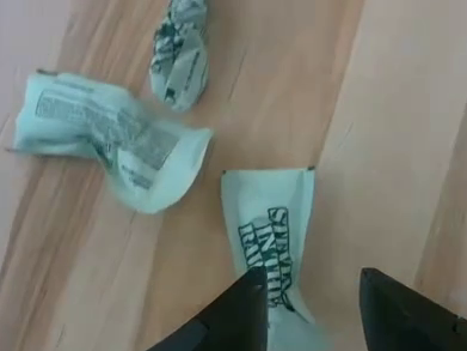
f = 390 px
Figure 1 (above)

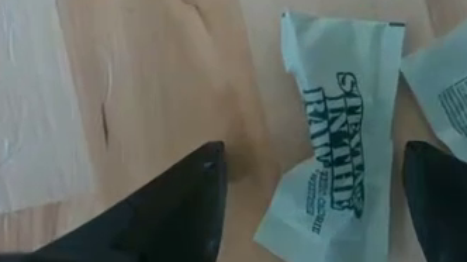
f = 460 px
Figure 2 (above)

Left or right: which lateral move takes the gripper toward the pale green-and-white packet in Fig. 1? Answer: left
